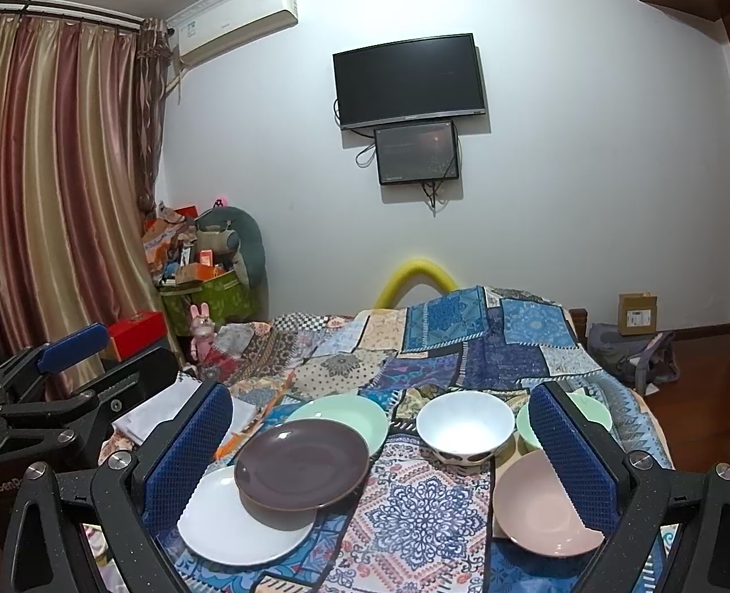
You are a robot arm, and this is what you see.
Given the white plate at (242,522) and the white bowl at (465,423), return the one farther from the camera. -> the white bowl
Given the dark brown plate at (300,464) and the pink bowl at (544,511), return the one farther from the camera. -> the dark brown plate
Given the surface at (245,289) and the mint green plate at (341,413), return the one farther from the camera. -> the surface at (245,289)
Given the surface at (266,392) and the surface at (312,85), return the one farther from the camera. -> the surface at (312,85)
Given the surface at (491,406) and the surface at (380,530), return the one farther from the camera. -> the surface at (491,406)
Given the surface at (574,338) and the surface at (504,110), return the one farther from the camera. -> the surface at (504,110)
